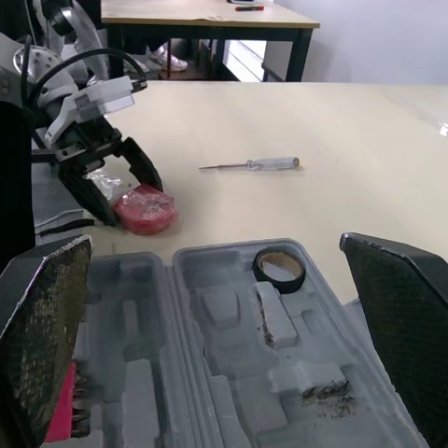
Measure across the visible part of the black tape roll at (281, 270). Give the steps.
Real size ≈ 4.3 cm
Opposite edges: (255, 256), (303, 283)
Size in the image = sqrt((303 - 255)^2 + (283 - 256)^2) = 55 px
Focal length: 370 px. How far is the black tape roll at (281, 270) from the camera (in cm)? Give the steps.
Distance = focal length * real size / size in the image = 370 * 4.3 / 55 = 28.9 cm
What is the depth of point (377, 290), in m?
0.084
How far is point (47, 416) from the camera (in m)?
0.069
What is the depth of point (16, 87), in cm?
34.6
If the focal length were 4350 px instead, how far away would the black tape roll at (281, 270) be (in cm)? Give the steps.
Distance = focal length * real size / size in the image = 4350 * 4.3 / 55 = 340.1 cm
